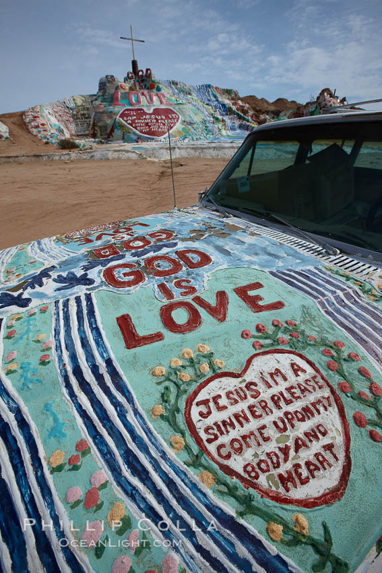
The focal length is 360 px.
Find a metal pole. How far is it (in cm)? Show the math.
Pixel: (172, 168)
Edges: (168, 127), (175, 208)
Size in pixels = √((175 − 168)² + (208 − 127)²) = 81 px
True size ≈ 46.5 cm
Distance = focal length × true size ÷ size in pixels = 360 × 46.5 ÷ 81 = 206.7 cm
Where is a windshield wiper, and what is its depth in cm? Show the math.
Pixel: (296, 230)
Edges: (241, 207), (340, 253)
Size in pixels = √((340 − 241)² + (253 − 207)²) = 109 px
True size ≈ 41.5 cm
Distance = focal length × true size ÷ size in pixels = 360 × 41.5 ÷ 109 = 137.1 cm
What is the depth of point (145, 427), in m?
0.781
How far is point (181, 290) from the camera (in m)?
1.109
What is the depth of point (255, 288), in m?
1.123
